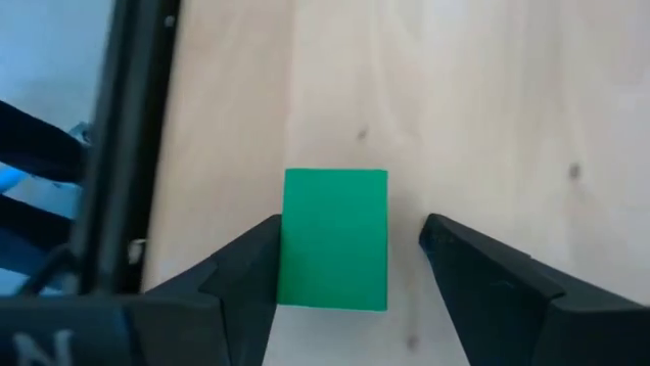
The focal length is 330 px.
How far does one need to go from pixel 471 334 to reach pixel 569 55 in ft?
0.327

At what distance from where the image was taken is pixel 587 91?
0.362 ft

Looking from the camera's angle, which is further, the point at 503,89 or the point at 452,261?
the point at 503,89

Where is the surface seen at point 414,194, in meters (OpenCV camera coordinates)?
(0.030, 0.004, 0.112)

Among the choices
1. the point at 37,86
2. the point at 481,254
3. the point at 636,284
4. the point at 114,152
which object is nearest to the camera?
the point at 481,254

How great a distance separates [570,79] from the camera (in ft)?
0.365

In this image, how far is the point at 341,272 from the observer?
0.090 m

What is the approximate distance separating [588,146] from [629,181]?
0.016 m

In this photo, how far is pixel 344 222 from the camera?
0.092 meters

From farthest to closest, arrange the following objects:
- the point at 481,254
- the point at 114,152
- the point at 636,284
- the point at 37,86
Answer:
1. the point at 37,86
2. the point at 114,152
3. the point at 636,284
4. the point at 481,254

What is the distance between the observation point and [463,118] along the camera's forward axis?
0.372 feet

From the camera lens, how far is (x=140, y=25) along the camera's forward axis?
0.426ft

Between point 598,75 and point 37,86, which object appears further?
point 37,86

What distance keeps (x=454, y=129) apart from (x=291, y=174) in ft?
0.193

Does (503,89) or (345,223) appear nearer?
(345,223)

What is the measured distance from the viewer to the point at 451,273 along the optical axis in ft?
0.296

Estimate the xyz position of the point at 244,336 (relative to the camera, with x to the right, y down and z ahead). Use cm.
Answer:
(-1.8, 3.4, 7.4)

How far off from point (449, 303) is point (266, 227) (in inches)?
2.22

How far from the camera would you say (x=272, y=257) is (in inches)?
3.61

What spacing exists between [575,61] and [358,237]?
9.8 cm

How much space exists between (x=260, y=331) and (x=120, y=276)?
6.5 cm

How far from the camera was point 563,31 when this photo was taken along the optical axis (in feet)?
0.374

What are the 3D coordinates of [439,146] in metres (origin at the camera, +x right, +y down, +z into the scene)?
(0.039, -0.012, 0.113)
